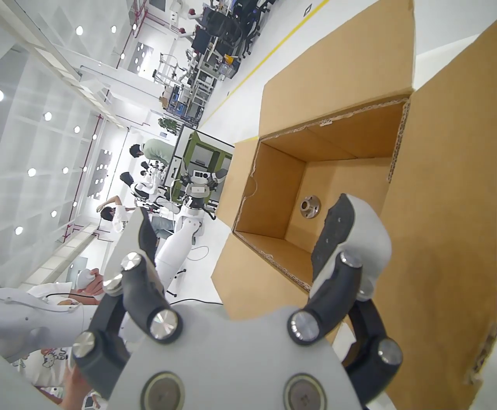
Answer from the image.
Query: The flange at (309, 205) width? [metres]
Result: 0.049
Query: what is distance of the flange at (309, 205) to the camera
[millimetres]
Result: 422
